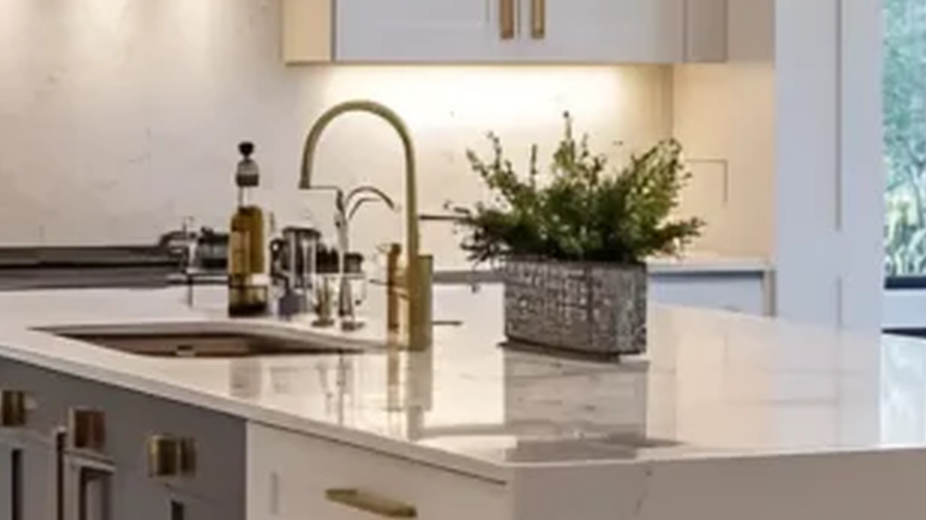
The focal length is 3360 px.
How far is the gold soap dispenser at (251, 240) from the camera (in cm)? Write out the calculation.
Opposite edges: (249, 140), (248, 318)
Actual size ≈ 28.8 cm
Size in pixels = √((249 - 248)² + (318 - 140)²) = 178 px
Depth = focal length · actual size / size in pixels = 3360 · 28.8 / 178 = 543.6 cm
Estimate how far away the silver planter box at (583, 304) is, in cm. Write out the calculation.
Opposite edges: (502, 310), (648, 310)
Actual size ≈ 20.2 cm
Size in pixels = 648 - 502 = 146 px
Depth = focal length · actual size / size in pixels = 3360 · 20.2 / 146 = 464.9 cm
